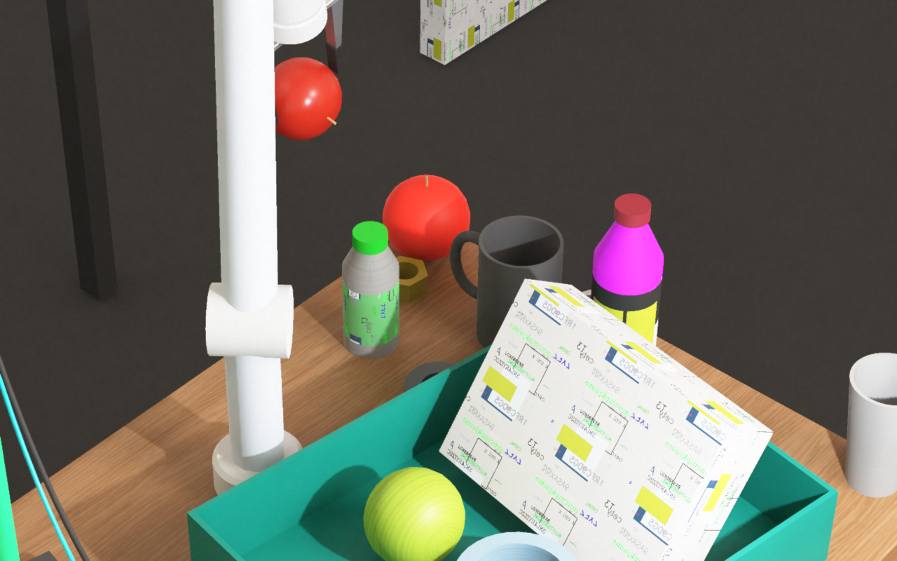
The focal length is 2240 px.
Measured in 3D, the distance from the mug seen at 507,266 to the box seen at 601,434 is 0.23 m.
Comparing how far the box seen at 601,434 and the point at 328,48 are from the camera, the nearer is the box seen at 601,434.
When the point at 841,432 and the bottle seen at 371,294 are compared by camera distance, the farther is the point at 841,432.
The distance from the bottle seen at 371,294 to the point at 848,449 is 0.42 m.
When the point at 239,518 and the point at 462,61 are compared by camera distance, the farther is the point at 462,61.
